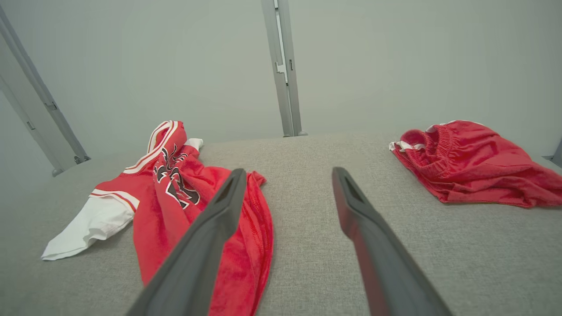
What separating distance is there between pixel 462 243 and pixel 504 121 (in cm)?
81.3

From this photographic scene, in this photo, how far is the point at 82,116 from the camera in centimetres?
92.6

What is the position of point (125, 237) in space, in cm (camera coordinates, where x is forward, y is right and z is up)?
(28.3, -20.6, -10.7)

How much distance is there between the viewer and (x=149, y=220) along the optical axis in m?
0.277

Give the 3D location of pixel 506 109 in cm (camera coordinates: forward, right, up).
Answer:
(69.7, 77.0, 16.6)

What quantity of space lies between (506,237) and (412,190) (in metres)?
0.099

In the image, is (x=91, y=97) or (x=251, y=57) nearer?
(x=251, y=57)

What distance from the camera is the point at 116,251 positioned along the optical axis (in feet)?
0.873

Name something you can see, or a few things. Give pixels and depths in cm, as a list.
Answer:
- garment (175, 206): 25.3 cm
- shorts (473, 166): 24.9 cm

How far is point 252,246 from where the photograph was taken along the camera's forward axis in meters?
0.222

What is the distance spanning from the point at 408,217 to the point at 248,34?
2.291 ft

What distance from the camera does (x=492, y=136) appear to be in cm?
31.4

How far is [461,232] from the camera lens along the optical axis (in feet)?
0.720

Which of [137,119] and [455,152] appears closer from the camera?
[455,152]

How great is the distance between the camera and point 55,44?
0.781 meters

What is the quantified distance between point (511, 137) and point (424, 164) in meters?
0.761

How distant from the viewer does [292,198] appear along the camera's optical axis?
299 mm

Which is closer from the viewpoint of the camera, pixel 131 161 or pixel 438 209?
pixel 438 209
